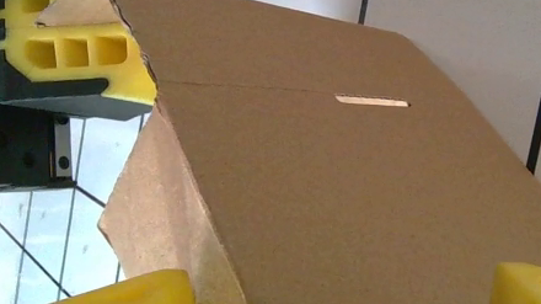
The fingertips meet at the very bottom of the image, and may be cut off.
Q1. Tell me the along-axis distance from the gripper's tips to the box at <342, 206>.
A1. 2.1 cm

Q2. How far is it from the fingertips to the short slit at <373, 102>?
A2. 7.7 cm

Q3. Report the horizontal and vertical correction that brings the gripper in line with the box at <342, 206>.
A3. 0.1 cm to the right and 0.4 cm up

